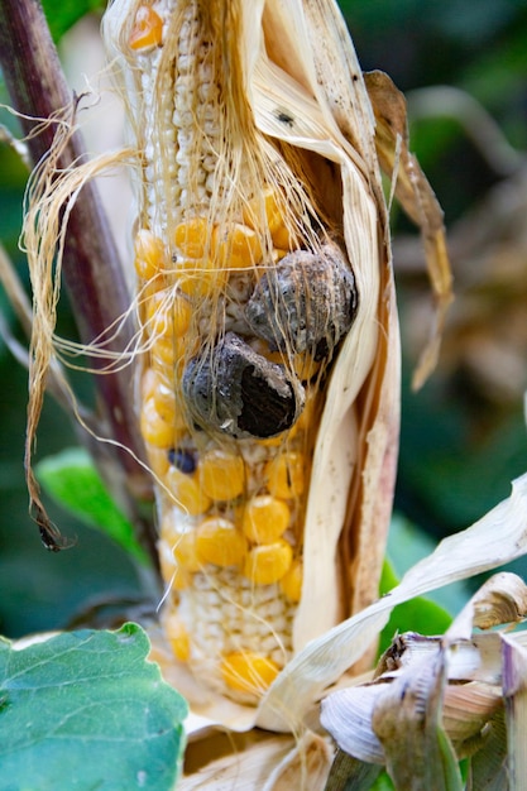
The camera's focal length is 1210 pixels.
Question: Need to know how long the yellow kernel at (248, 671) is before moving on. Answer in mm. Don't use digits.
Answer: Thirteen millimetres.

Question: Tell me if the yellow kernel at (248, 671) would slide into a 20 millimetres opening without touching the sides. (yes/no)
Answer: Yes.

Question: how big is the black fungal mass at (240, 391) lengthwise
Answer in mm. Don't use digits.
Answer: Twenty-five millimetres.

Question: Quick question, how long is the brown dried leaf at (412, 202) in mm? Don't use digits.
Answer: Sixty-eight millimetres.

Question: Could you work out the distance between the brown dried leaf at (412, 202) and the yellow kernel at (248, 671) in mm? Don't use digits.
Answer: One hundred sixteen millimetres.

